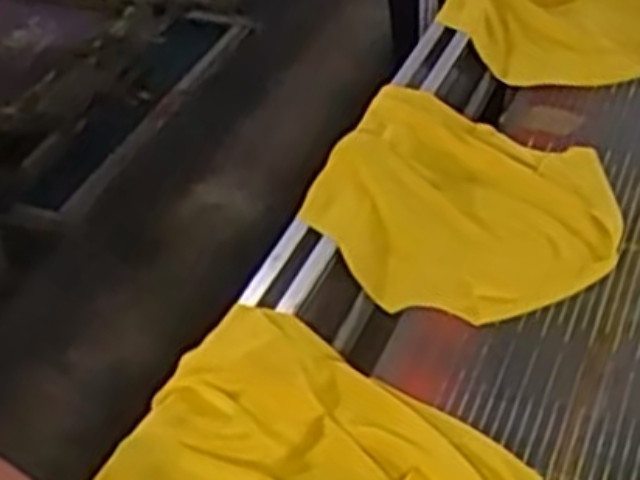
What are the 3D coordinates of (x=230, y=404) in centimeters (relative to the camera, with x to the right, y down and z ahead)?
(-6.5, 12.3, 83.6)

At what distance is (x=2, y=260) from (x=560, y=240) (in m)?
1.46

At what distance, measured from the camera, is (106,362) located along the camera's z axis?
219.0cm

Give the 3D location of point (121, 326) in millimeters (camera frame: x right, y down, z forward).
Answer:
(-384, 170, 2227)

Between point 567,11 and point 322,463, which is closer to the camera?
point 322,463

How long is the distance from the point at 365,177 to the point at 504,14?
0.41 meters

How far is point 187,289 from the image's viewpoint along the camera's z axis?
2.31m

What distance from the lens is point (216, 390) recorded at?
841 mm

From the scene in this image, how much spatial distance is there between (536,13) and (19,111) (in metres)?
1.10

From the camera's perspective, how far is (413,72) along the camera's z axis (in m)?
1.31

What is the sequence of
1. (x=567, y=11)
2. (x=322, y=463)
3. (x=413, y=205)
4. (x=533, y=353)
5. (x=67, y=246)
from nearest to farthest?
(x=322, y=463) < (x=533, y=353) < (x=413, y=205) < (x=567, y=11) < (x=67, y=246)

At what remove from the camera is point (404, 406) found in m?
0.84

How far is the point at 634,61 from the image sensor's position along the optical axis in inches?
49.54

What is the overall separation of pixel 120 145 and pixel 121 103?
0.10 metres

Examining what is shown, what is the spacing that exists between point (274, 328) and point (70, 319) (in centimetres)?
139.4

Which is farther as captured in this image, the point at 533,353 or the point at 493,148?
the point at 493,148

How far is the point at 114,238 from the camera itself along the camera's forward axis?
2.31m

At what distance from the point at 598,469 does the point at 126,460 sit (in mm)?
335

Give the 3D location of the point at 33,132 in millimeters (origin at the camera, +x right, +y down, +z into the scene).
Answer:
(-512, -195, 2061)

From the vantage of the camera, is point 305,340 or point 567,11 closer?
point 305,340

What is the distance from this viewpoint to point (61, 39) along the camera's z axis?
7.725ft

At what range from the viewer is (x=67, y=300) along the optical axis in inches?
87.19

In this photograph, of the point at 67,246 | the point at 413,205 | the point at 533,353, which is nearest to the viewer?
the point at 533,353
